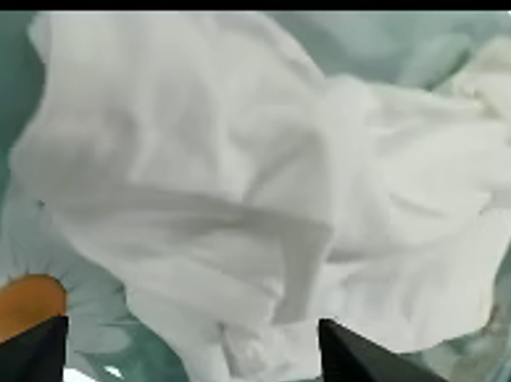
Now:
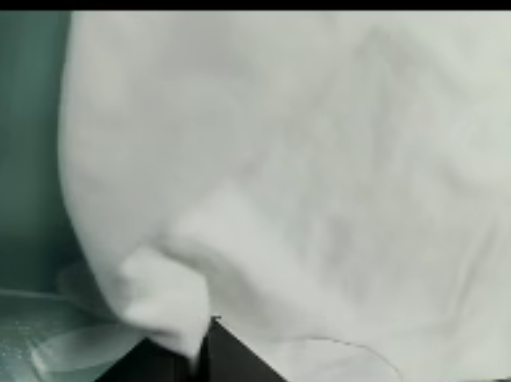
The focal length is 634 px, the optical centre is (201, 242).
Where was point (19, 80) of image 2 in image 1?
out of view
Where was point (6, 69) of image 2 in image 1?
out of view
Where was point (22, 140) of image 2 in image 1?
out of view
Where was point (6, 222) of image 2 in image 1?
out of view
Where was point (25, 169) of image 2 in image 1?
out of view
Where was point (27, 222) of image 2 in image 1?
out of view
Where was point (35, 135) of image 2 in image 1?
out of view
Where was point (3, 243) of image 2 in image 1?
out of view
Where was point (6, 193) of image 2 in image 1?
out of view
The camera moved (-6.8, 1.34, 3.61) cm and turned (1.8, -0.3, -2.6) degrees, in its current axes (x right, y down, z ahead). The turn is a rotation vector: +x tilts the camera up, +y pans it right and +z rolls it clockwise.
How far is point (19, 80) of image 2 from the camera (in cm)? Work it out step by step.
Same point in image 1: out of view, so can't triangulate
Depth ≈ 13.1 cm
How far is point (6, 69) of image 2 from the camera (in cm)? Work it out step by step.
Same point in image 1: out of view, so can't triangulate
Depth ≈ 12.8 cm
